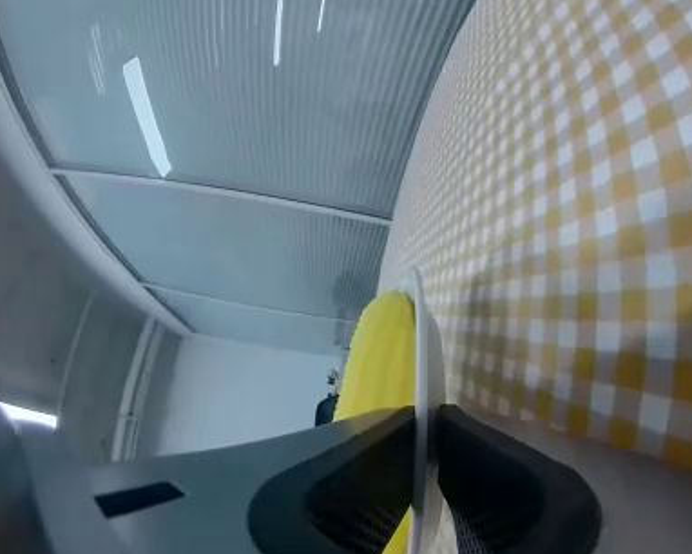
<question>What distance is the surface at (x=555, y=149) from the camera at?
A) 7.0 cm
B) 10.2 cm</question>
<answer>B</answer>
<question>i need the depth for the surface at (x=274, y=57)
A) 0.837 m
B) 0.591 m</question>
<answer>B</answer>
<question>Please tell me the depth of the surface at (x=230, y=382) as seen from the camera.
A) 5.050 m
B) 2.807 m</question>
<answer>B</answer>
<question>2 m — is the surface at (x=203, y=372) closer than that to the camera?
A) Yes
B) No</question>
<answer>B</answer>
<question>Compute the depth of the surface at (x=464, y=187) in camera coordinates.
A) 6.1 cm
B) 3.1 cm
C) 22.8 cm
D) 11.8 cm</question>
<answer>C</answer>
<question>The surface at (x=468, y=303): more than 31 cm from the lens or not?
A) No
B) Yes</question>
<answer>A</answer>
